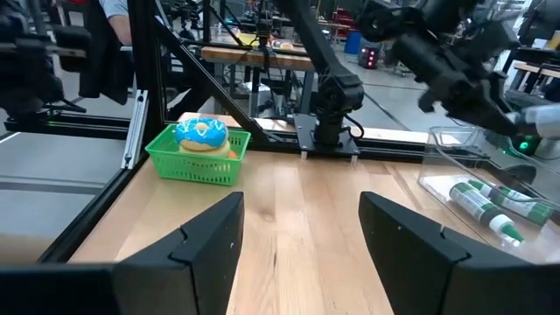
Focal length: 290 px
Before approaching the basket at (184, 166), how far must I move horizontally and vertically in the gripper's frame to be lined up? 15.8 centimeters left and 11.6 centimeters down
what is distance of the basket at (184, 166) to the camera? 44.0 centimeters
